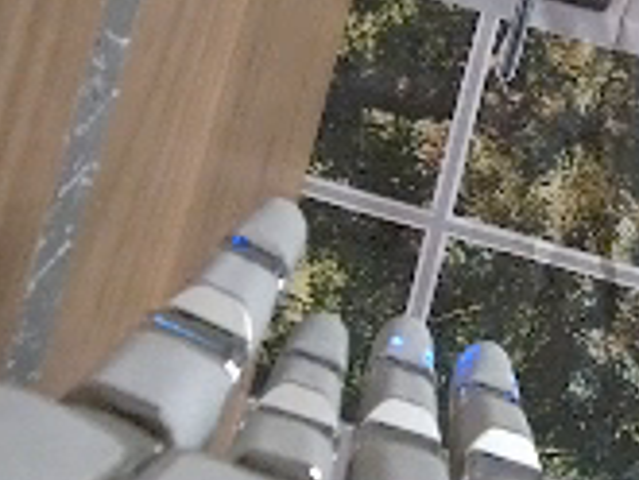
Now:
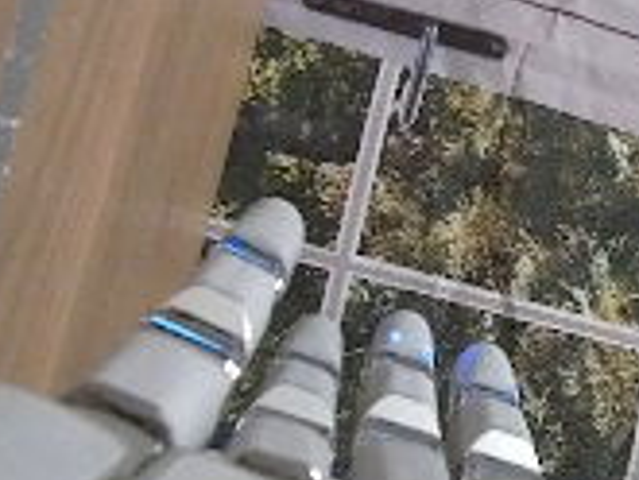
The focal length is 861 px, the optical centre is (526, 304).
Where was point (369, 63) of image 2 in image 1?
[467, 17]
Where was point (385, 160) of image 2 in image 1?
[482, 117]
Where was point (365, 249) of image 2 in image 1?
[462, 209]
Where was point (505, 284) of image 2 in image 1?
[606, 247]
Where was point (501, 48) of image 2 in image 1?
out of view
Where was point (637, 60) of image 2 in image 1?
out of view
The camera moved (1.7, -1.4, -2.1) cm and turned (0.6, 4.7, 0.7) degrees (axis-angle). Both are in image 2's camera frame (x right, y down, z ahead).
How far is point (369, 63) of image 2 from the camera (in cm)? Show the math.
Same point in image 1: (467, 17)
Lens distortion: small, but non-square pixels can throw off triangulation
Estimated depth ≈ 52.1 cm
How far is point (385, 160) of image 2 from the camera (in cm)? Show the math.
Same point in image 1: (482, 117)
Lens distortion: small, but non-square pixels can throw off triangulation
Estimated depth ≈ 51.7 cm
